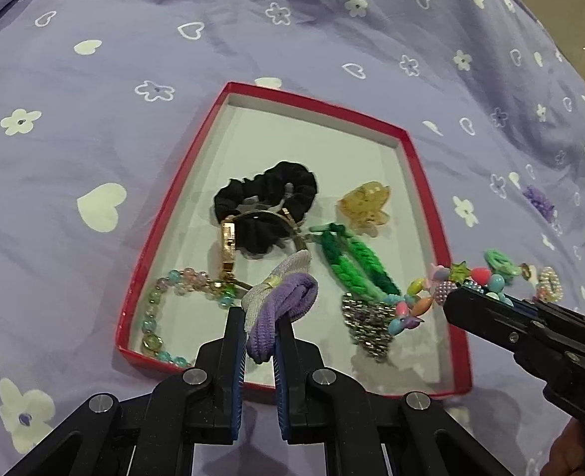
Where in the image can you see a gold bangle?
(229, 245)

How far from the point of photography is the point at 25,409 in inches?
3.52

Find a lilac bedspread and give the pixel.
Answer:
[72,111]

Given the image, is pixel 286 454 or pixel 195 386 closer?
pixel 195 386

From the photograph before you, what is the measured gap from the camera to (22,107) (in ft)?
0.638

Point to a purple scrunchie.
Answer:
(538, 198)

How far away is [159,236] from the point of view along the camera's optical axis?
176 millimetres

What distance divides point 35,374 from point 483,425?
28.2 centimetres

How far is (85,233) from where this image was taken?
166mm

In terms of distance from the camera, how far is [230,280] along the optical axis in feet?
0.601

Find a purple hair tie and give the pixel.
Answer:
(283, 310)

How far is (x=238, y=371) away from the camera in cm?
8.4

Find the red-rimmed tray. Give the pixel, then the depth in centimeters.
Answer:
(416, 163), 29.8 centimeters

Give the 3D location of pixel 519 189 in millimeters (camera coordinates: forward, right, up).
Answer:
(469, 442, 92)

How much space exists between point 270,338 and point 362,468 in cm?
6.3

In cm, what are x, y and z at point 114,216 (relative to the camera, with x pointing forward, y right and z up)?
(18.1, -11.8, 1.5)

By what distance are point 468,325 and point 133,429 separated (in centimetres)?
14.0

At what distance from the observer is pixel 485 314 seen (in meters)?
0.118

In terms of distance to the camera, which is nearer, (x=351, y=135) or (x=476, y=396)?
(x=476, y=396)

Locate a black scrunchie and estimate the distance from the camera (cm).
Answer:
(269, 196), 22.6 cm

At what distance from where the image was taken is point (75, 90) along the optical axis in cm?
23.0

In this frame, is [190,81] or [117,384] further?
[190,81]

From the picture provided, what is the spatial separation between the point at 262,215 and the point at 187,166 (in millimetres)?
69
